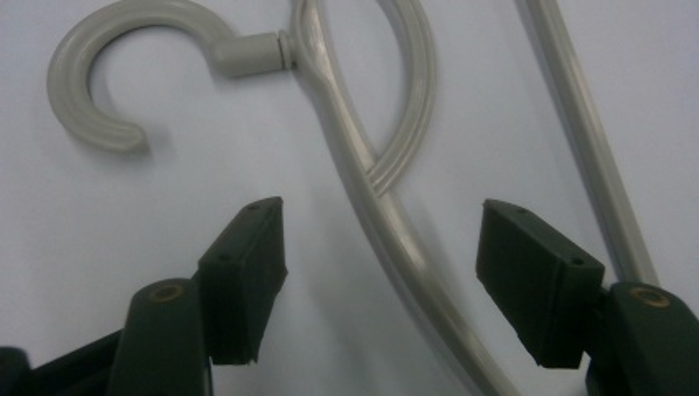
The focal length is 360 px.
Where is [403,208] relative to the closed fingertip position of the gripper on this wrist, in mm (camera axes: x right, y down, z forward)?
(10, -3, 15)

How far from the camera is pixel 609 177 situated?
0.133 meters

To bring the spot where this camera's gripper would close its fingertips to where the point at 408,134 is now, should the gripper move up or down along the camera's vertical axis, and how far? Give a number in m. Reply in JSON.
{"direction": "up", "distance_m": 0.030}

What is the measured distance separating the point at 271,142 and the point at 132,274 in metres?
0.063

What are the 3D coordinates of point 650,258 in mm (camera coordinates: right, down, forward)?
(110, 22, 129)

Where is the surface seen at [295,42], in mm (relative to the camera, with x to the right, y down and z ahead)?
(-19, -57, 132)

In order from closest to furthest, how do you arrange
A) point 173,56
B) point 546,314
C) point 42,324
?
point 546,314
point 42,324
point 173,56

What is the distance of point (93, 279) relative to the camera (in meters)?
0.115

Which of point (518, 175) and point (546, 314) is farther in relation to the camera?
point (518, 175)

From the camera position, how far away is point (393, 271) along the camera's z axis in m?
0.122

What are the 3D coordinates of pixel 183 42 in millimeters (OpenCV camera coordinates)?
(-62, -59, 135)

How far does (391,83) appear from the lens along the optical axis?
138 millimetres

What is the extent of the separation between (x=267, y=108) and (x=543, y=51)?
0.372ft

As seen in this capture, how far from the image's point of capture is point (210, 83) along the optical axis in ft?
0.434

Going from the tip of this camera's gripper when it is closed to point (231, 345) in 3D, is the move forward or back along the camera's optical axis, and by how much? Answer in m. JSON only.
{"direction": "back", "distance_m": 0.047}

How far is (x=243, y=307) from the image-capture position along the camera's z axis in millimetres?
65

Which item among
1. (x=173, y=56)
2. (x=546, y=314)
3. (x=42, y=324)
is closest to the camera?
(x=546, y=314)

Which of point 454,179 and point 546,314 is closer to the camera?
point 546,314

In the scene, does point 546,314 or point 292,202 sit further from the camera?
point 292,202

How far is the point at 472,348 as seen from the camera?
11.8cm

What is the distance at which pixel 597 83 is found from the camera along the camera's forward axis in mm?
145

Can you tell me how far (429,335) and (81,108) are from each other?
140mm

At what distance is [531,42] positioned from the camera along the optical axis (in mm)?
146

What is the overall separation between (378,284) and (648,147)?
0.393 feet

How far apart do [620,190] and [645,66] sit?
58 mm

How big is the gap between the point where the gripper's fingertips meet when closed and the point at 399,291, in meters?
0.027

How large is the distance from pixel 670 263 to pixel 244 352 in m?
0.150
